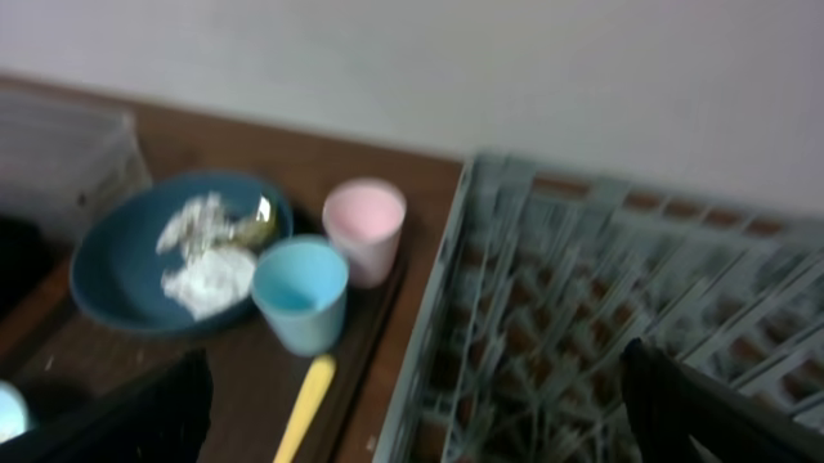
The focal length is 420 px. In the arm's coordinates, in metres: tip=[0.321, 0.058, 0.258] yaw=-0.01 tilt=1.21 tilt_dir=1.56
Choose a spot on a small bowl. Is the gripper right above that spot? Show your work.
Small bowl: at (119, 268)
Where the gripper would land: below the picture
Error right in the picture ≈ -0.290 m
Error up in the picture ≈ 0.221 m
Picture right, in the arm's axes = (cos(yaw), sin(yaw)) = (cos(-0.01), sin(-0.01)) = (1.000, -0.010)
Picture up, in the arm's axes = (-sin(yaw), cos(yaw)) = (0.010, 1.000)
Move = error right · picture right + error up · picture up = -0.290 · (1.000, -0.010) + 0.221 · (0.010, 1.000) = (-0.288, 0.224) m
New position = tip + move = (0.321, 0.058) + (-0.288, 0.224) = (0.033, 0.282) m
Length of the move = √((-0.288)² + 0.224²) = 0.365 m
Lined up (within 0.02 m)? 0.365 ≥ 0.02, so no
